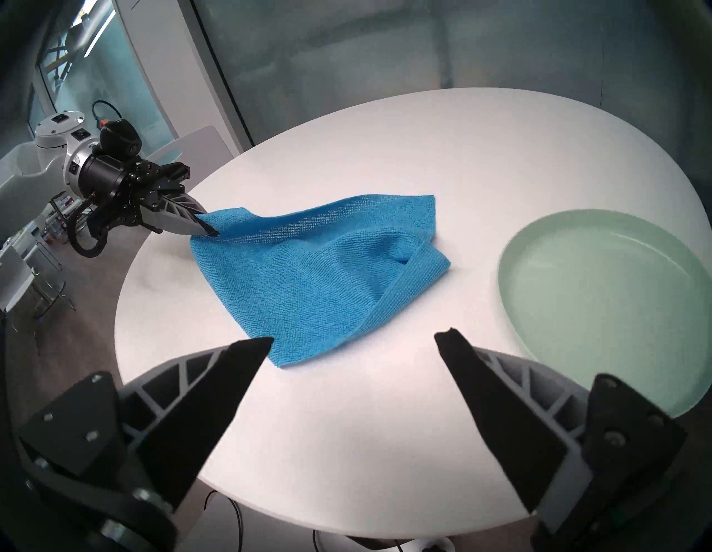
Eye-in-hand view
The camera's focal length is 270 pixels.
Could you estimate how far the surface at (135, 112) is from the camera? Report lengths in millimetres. Roughly 1507 millimetres.
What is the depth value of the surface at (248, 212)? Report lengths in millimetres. Roughly 291 millimetres.
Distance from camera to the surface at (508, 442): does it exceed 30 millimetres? Yes.
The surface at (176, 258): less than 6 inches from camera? No.
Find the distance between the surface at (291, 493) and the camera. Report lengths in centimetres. Roughly 14.1 centimetres.
